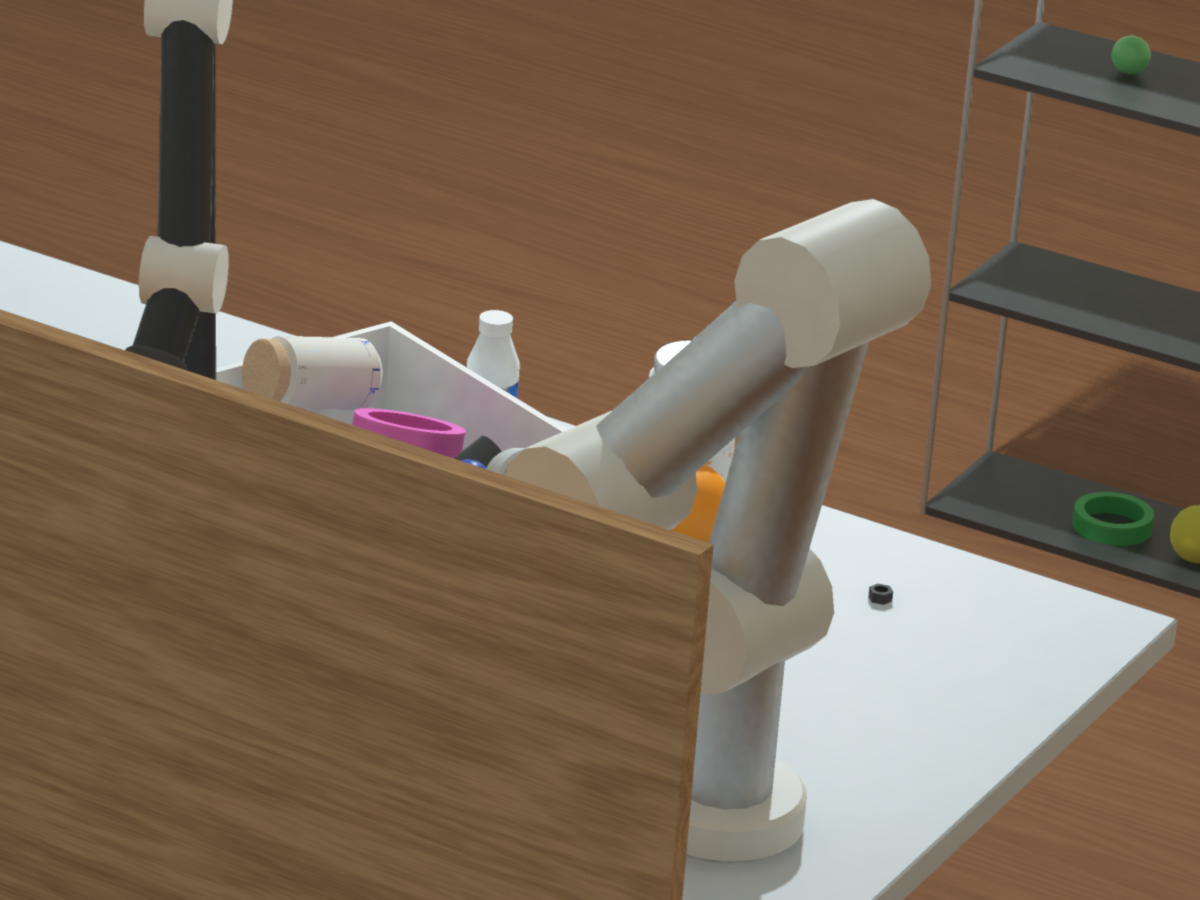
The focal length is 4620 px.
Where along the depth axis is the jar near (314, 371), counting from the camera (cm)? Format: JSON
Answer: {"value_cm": 411}
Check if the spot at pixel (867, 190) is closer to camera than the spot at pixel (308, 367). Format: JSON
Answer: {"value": false}
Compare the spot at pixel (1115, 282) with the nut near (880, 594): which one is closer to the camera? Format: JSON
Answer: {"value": "nut near (880, 594)"}
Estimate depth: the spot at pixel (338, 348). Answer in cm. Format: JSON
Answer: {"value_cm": 414}
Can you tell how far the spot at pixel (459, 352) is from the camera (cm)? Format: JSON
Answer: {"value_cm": 612}
